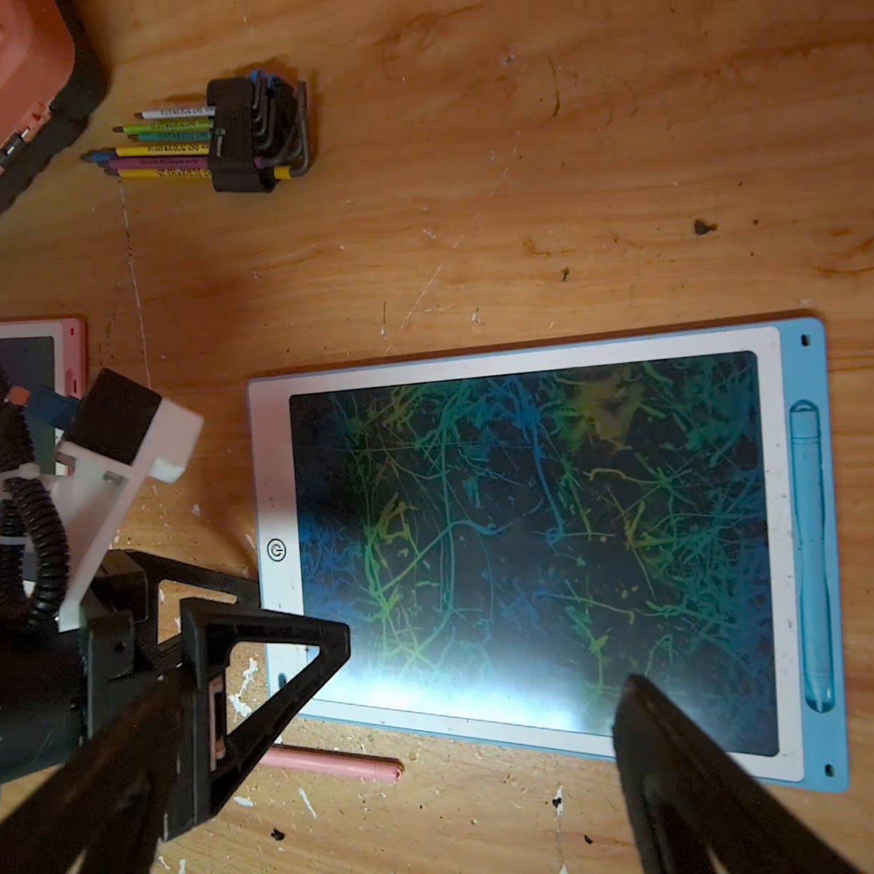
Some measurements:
To be in line with the blue stylus, the fingertips should slide 17.3 centimeters right.
In the gripper's forward direction, the gap from the tips to the blue stylus measures 10.3 centimeters.
